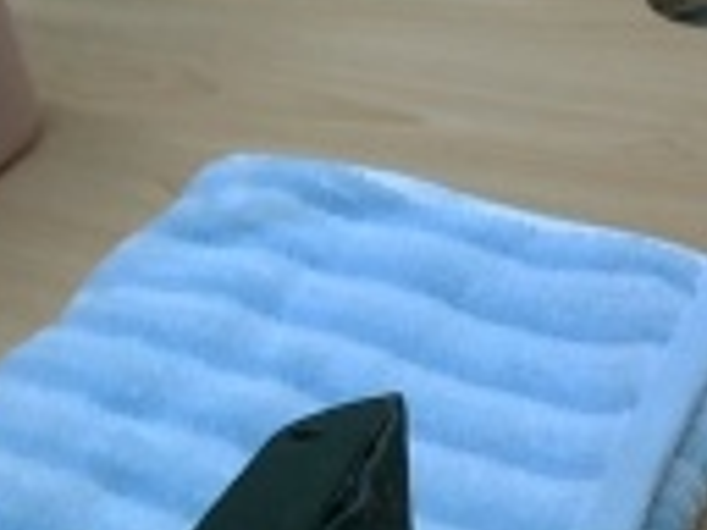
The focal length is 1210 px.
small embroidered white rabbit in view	no
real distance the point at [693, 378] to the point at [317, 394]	7.8 cm
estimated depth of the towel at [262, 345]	27.3 cm
